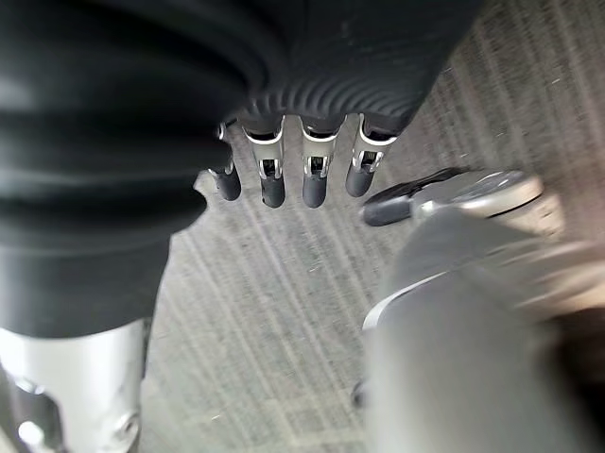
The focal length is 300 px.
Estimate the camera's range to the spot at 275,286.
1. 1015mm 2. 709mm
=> 2
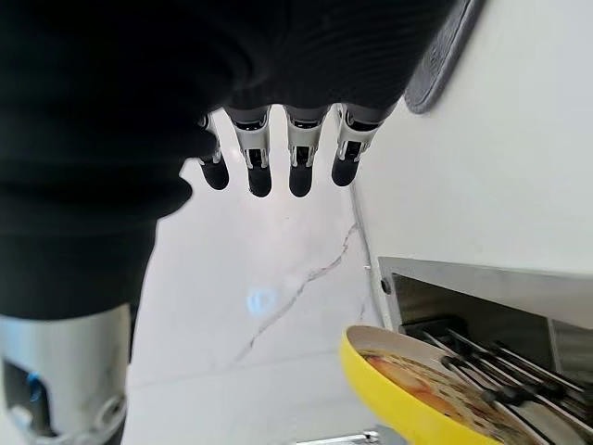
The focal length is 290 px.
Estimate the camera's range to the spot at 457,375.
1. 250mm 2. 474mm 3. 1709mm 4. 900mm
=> 1
